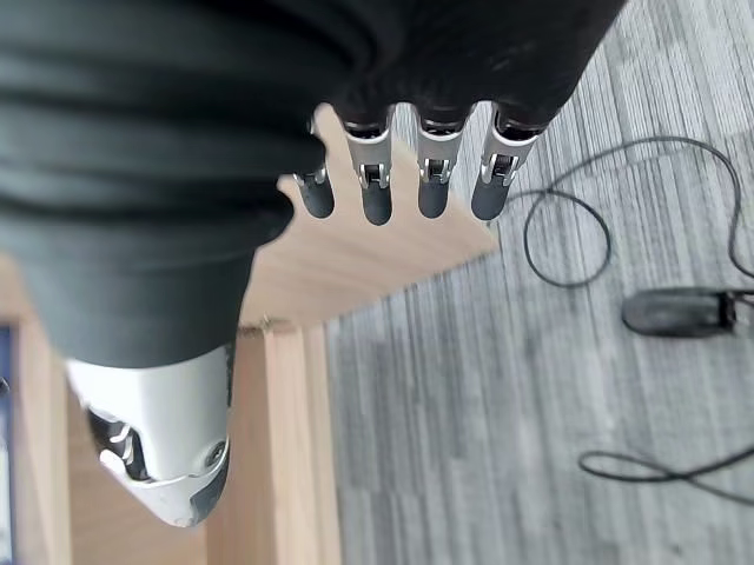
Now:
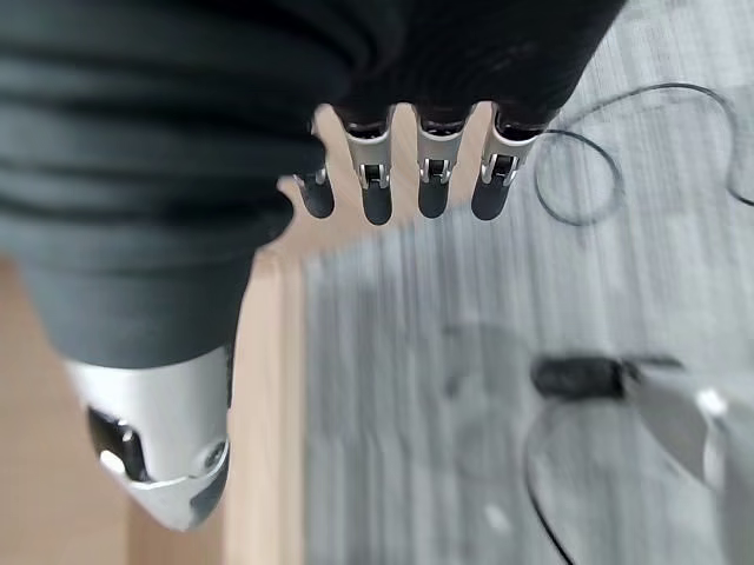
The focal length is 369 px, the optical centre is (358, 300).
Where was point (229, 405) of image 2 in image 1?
on the gripper
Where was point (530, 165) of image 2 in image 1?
[521, 222]
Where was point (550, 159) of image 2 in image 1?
[541, 218]
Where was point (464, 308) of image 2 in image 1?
[466, 368]
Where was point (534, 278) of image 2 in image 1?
[530, 341]
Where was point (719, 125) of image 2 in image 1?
[718, 178]
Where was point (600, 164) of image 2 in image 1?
[590, 222]
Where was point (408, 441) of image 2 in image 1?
[423, 492]
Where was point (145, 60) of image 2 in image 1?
on the gripper
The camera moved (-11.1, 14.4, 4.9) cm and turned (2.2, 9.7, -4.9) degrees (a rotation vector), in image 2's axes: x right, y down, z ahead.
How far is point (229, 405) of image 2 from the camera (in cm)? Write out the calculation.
In image 1: it moves with the camera, so can't triangulate
Depth by eye: about 8.0 cm
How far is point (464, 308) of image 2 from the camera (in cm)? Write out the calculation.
In image 1: (466, 368)
Lens distortion: small
With the camera's turn undone = (466, 368) rotated by (-2.2, -9.7, 4.9) degrees = (395, 386)
Shift in y = 386 - 308 = 78 px
Pixels from centre = 386 - 300 = 86 px
Depth = (focal length * move down - pixels from centre * move ahead) / shift = (369 * 14.4 - 86 * 4.9) / 78 = (5313.6 - 421.4) / 78 = 4892.2 / 78 = 62.7 cm
